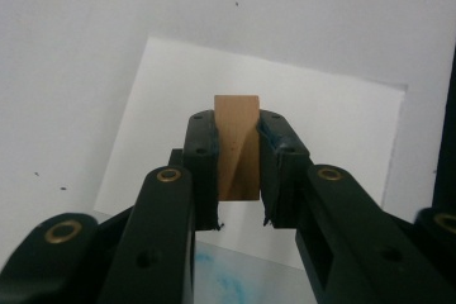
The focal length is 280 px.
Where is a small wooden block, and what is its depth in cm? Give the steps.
Position in the image: (236, 108)
Endpoints: (236, 95), (236, 199)
Apparent size = 199 − 95 = 104 px
Real size ≈ 4.0 cm
Depth = focal length × real size ÷ apparent size = 280 × 4.0 ÷ 104 = 10.8 cm
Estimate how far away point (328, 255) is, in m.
0.072
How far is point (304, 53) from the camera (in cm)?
15.3
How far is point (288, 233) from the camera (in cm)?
14.0
